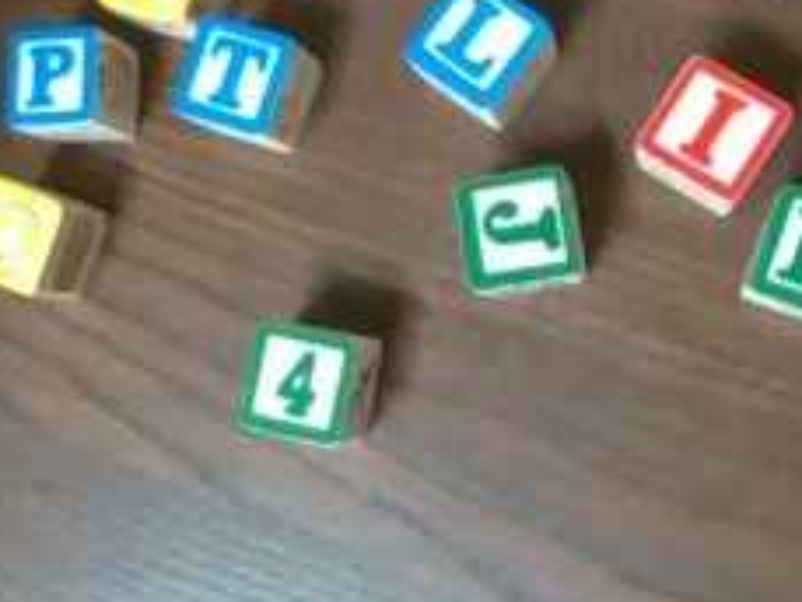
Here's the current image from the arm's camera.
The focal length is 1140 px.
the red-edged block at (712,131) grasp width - 0.03m
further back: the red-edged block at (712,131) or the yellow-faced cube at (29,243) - The yellow-faced cube
